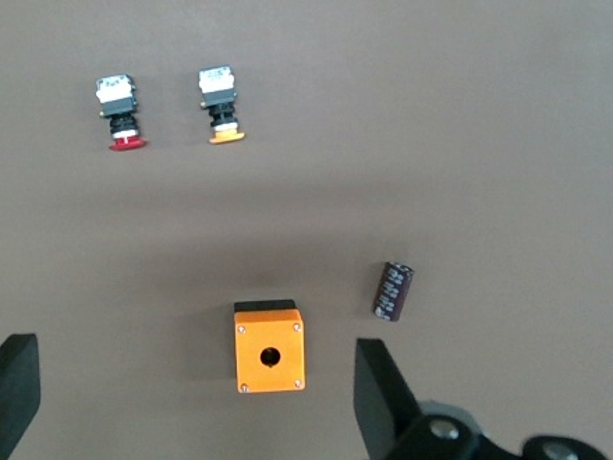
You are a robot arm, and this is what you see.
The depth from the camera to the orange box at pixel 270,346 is 0.571 metres.
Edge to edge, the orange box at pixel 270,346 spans 0.074 metres.
